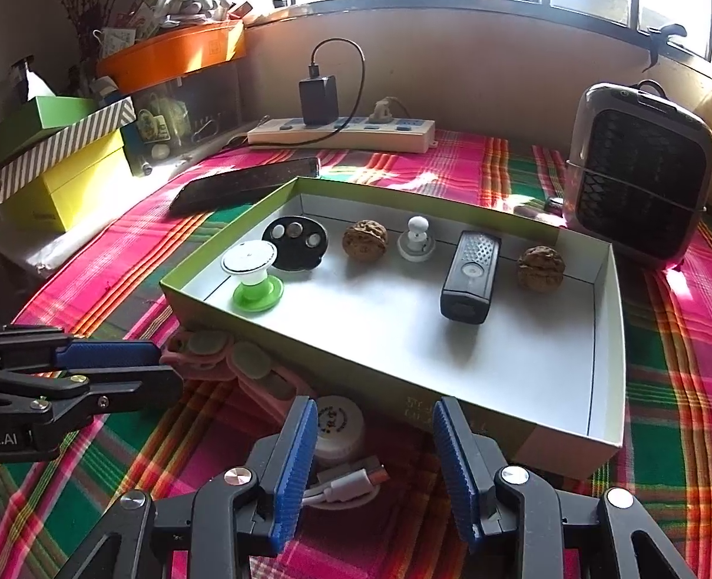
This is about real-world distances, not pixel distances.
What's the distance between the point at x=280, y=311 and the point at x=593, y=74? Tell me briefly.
Estimated: 0.524 m.
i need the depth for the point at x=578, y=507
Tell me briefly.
It's about 0.061 m away.
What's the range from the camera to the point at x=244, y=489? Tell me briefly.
0.070 m.
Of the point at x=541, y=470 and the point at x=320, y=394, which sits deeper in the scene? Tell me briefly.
The point at x=320, y=394 is further away.
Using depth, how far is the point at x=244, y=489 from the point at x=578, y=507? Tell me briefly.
It comes to 0.078 m.
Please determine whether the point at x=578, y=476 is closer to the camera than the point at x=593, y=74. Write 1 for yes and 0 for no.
1
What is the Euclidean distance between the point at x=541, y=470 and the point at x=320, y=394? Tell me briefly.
0.107 m
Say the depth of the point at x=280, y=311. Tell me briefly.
Around 0.215 m.
